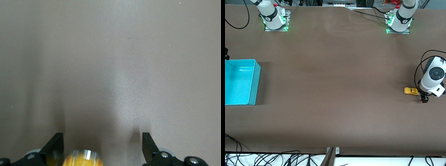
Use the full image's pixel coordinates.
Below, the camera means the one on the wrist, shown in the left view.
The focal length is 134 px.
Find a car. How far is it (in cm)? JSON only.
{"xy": [83, 158], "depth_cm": 13.4}
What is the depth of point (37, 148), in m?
0.15
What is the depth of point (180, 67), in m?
0.17
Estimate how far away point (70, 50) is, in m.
0.16
